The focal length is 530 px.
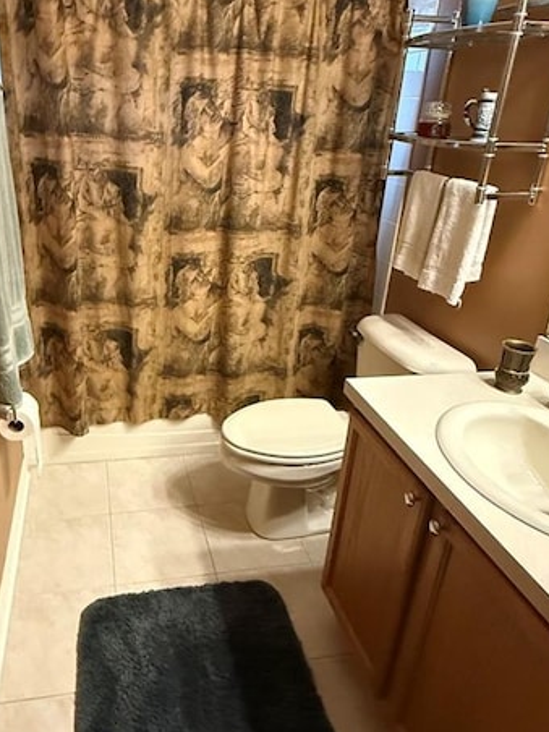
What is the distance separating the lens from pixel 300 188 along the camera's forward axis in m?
2.09

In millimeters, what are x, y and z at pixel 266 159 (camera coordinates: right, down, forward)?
(-50, -801, 2013)

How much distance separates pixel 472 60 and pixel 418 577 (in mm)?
1584

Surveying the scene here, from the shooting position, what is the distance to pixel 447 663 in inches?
47.2

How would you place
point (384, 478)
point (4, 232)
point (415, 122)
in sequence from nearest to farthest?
point (4, 232)
point (384, 478)
point (415, 122)

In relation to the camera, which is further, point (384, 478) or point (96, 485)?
point (96, 485)

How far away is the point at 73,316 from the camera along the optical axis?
6.49 ft

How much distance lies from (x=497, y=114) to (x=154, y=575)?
178 centimetres

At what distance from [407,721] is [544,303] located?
3.64 ft

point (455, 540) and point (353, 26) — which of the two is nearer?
point (455, 540)

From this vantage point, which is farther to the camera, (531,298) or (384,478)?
(531,298)

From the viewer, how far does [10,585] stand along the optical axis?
5.41ft

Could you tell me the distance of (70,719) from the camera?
139cm

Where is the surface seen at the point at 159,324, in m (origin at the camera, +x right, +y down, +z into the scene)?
(-0.50, -0.18, 2.18)

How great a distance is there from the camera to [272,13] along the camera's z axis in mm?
1804

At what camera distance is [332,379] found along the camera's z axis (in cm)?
254

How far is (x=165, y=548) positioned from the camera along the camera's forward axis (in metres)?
1.95

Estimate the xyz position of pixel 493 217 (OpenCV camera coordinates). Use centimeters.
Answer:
(62, -45, 170)

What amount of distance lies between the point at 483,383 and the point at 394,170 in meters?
0.99

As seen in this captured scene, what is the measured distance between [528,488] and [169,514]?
49.9 inches

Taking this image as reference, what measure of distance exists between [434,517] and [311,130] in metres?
1.46

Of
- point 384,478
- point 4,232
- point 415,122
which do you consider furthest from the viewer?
point 415,122

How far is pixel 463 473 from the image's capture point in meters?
1.17
